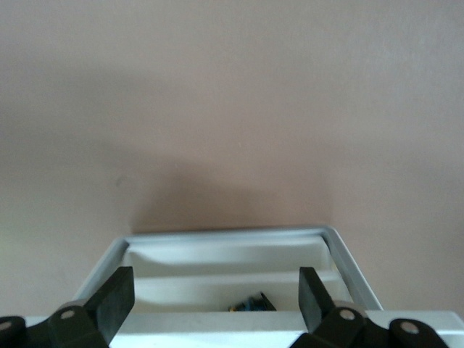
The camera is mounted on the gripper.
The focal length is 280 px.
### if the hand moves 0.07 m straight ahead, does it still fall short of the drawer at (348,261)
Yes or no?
yes

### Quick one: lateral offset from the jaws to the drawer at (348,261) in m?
right 0.131 m

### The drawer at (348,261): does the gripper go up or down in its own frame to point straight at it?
down

